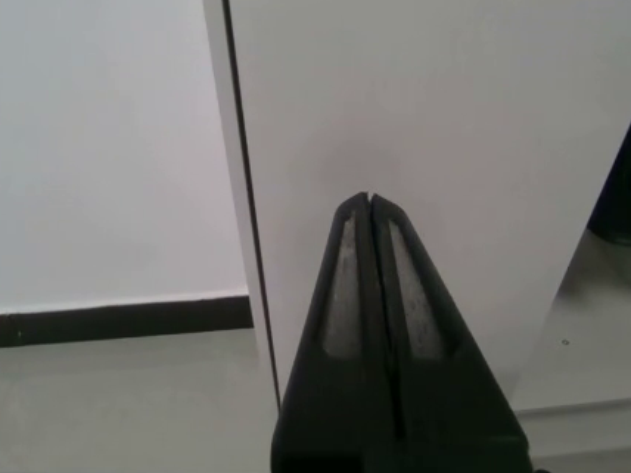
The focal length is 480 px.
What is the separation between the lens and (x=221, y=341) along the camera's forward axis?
0.75 metres

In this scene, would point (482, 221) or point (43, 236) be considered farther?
point (43, 236)

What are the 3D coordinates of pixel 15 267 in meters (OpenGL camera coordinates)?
(-0.408, -0.042, -0.665)

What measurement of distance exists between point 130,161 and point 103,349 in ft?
1.09

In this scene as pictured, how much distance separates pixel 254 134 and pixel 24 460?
617mm

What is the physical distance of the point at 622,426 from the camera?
0.63 m

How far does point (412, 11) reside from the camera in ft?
0.76

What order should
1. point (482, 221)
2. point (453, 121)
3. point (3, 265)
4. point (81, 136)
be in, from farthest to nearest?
point (3, 265)
point (81, 136)
point (482, 221)
point (453, 121)

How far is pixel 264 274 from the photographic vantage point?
330mm

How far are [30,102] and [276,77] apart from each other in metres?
0.41

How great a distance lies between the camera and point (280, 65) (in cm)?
24.0

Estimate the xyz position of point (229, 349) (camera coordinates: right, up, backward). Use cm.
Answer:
(-13.2, -17.3, -74.1)

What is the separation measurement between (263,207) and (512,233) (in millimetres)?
176

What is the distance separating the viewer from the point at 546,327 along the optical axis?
1.935 feet

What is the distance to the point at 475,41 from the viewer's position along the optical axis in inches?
9.59

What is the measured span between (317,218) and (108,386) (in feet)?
1.81

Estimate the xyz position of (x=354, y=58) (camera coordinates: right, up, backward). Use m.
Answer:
(0.020, 0.090, -0.242)

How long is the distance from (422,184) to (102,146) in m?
0.41

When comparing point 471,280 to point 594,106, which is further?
point 471,280

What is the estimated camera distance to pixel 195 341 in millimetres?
755

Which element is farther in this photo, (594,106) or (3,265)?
(3,265)

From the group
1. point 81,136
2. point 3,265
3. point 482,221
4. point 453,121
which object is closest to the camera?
point 453,121

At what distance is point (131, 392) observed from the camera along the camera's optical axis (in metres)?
0.70
